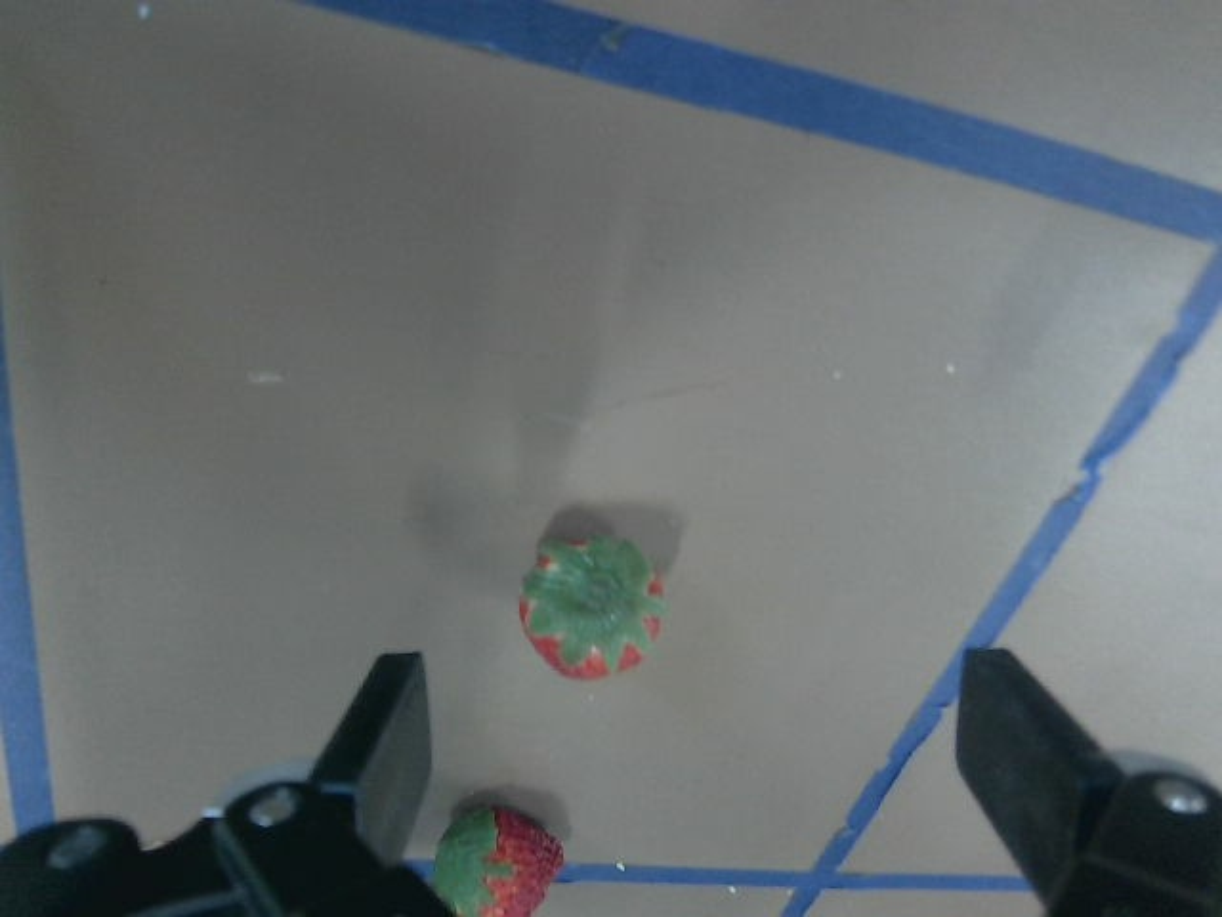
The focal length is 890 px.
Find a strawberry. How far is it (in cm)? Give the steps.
Position in the image: (499, 864)
Opposite edges: (436, 861), (562, 861)
Size in the image = 562 - 436 = 126 px
Actual size ≈ 3.6 cm
Depth = focal length * actual size / size in the image = 890 * 3.6 / 126 = 25.4 cm
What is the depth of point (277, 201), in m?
0.156
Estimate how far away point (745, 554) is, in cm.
21.7
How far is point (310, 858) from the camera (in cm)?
9.0
